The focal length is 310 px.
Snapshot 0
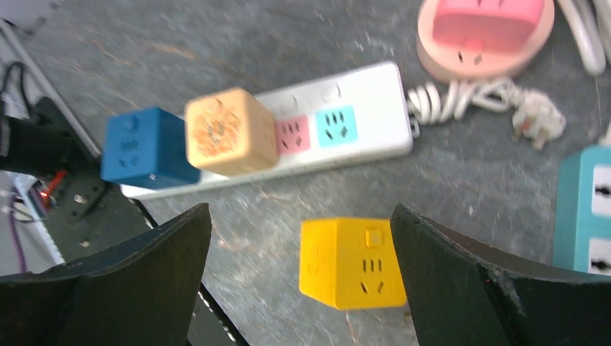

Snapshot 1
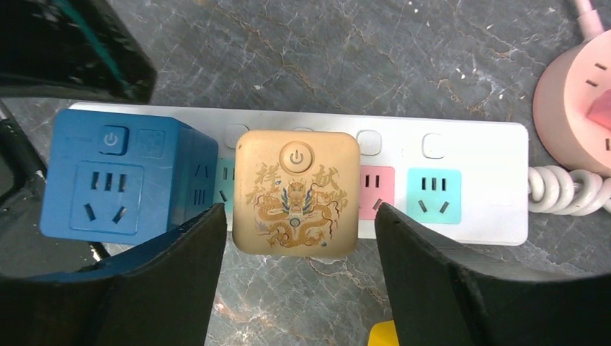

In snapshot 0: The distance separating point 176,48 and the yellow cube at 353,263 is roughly 345 millimeters.
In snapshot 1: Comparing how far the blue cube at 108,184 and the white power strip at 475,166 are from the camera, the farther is the white power strip.
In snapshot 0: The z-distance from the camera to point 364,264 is 209 millimeters.
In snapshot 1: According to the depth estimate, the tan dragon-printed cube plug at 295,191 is 136 millimeters from the camera.
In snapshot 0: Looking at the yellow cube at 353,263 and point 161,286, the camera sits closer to point 161,286.
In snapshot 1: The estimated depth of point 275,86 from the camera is 231 millimeters.
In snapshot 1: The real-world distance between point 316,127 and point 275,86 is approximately 57 millimeters.
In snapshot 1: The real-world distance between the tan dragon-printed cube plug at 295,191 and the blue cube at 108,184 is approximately 84 millimeters.
